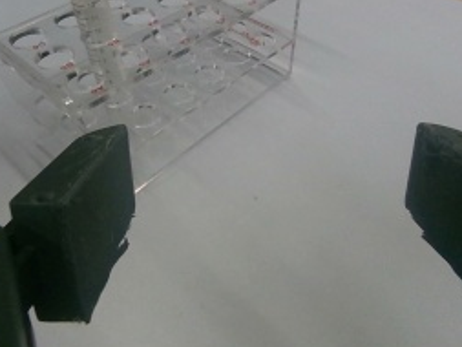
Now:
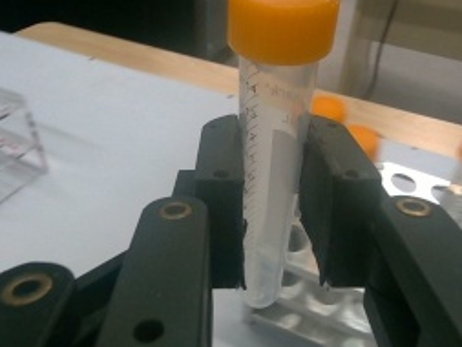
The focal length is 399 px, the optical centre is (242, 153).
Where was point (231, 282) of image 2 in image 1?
on the gripper
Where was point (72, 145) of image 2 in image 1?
[310, 50]
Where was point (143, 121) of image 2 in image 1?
[391, 32]
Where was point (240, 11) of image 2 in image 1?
moved
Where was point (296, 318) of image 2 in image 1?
out of view
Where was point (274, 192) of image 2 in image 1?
moved
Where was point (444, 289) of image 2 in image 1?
on the gripper
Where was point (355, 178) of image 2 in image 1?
on the gripper
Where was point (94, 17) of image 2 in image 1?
out of view
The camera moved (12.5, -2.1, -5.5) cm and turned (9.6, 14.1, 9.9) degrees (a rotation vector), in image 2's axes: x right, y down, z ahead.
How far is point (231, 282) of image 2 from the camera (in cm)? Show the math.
Match in image 1: it moves with the camera, so can't triangulate
Depth ≈ 8.0 cm
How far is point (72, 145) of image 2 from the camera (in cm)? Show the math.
Match in image 1: (310, 50)
Lens distortion: small
With the camera's turn undone = (310, 50) rotated by (-9.6, -14.1, -9.9) degrees = (198, 118)
Shift in x = 198 - 72 = 126 px
Pixels from centre = 198 - 242 = -44 px
Depth = (focal length × move right - pixels from centre × move ahead) / shift = (399 × 12.5 - (-44) × (-5.5)) / 126 = (4987.5 - 242) / 126 = 4745.5 / 126 = 37.7 cm
